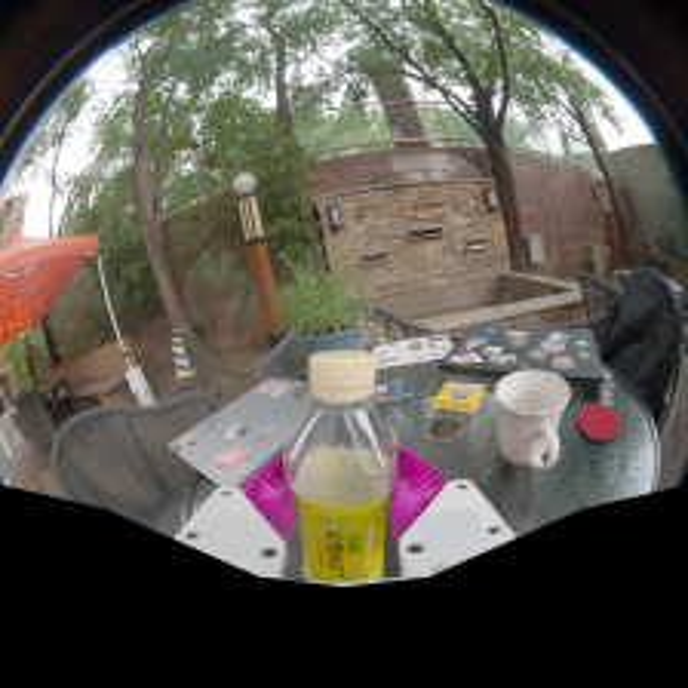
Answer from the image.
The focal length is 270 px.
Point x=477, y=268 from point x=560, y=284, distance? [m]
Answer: 1.38 metres
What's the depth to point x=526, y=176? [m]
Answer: 2.69 metres
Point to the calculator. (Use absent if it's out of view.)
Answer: absent
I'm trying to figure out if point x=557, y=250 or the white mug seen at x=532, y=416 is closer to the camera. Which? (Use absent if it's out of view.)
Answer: the white mug seen at x=532, y=416
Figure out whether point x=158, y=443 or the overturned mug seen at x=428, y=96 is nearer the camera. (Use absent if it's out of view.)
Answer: absent
